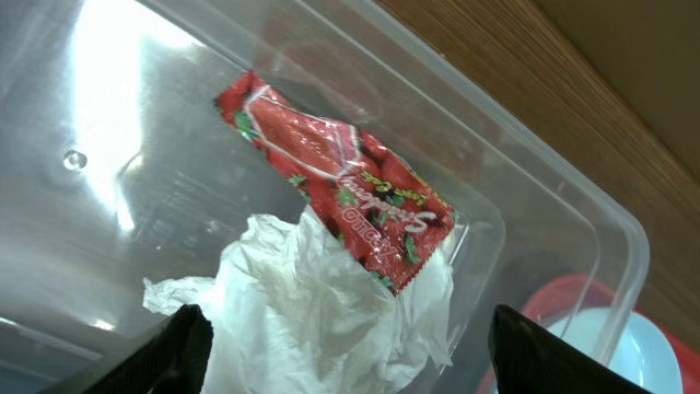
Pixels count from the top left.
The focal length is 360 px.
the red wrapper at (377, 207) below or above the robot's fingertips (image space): above
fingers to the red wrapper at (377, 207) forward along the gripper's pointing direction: 3.7 inches
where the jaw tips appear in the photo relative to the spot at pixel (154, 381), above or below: above
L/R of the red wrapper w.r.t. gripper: right
